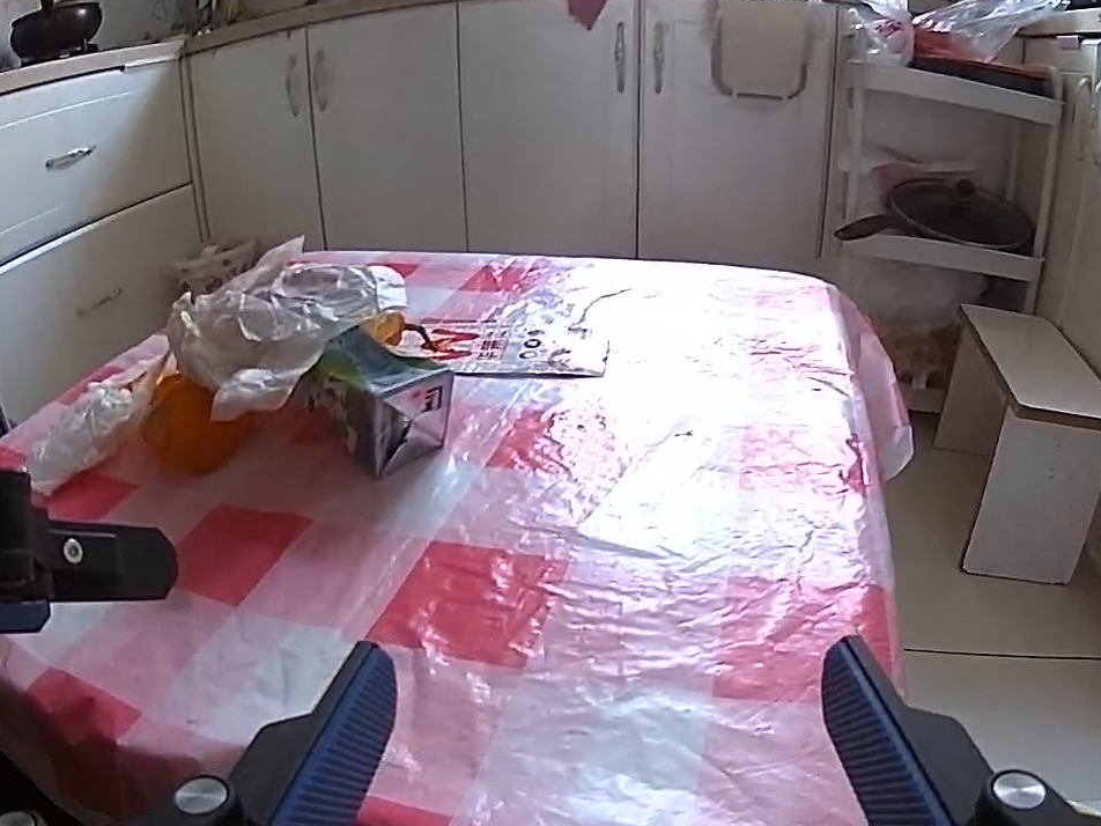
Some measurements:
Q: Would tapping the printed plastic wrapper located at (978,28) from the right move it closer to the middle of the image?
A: yes
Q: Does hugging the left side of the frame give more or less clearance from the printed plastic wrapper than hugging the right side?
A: more
